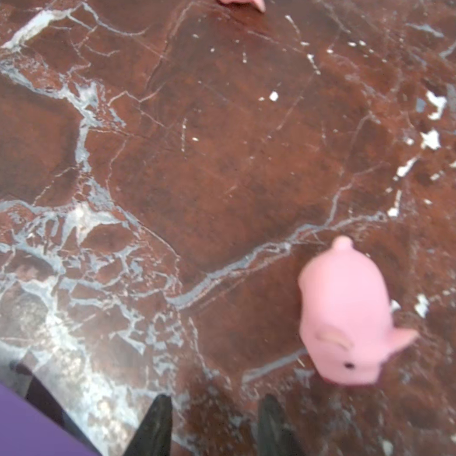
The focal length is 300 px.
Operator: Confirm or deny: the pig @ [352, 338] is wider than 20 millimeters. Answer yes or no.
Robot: yes
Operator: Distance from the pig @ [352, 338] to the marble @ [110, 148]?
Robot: It comes to 132 millimeters.
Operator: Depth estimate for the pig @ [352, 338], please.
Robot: Close to 101 millimeters.
